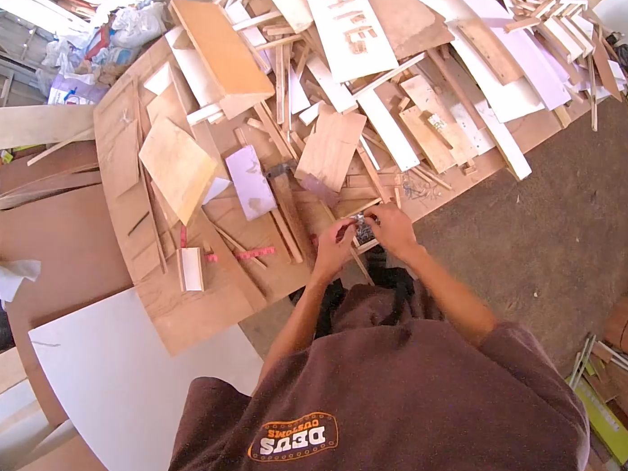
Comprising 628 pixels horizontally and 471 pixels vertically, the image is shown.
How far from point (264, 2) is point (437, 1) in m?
0.606

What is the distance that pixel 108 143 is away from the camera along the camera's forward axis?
2.863 feet

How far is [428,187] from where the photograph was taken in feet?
2.179

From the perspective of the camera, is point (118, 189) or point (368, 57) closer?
point (368, 57)

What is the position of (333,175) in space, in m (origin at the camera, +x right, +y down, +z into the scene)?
(0.049, -0.151, 0.681)

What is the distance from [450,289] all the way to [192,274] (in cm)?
68.8

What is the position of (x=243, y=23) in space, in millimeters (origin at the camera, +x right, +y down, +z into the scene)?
(-253, -693, 693)

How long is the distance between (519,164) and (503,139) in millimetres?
84

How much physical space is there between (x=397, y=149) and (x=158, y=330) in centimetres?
99.2

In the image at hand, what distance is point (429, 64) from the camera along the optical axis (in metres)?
0.607

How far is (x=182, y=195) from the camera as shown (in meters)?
0.637

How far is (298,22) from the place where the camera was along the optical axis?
1.881 ft

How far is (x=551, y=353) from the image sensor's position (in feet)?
3.658

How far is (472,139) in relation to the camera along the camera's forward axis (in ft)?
2.026

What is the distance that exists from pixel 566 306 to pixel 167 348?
2.100 metres

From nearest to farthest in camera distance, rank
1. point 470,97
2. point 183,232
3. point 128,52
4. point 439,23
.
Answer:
point 439,23 < point 470,97 < point 183,232 < point 128,52

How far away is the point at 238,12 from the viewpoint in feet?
2.429

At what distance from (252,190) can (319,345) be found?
1.526 feet

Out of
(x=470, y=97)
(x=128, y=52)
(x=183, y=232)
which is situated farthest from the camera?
(x=128, y=52)

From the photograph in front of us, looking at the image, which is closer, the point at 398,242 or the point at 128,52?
the point at 398,242

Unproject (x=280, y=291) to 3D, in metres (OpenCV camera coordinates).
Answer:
(-0.092, 0.150, 0.735)

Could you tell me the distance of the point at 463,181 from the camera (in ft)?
2.120

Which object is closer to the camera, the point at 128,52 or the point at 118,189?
the point at 118,189
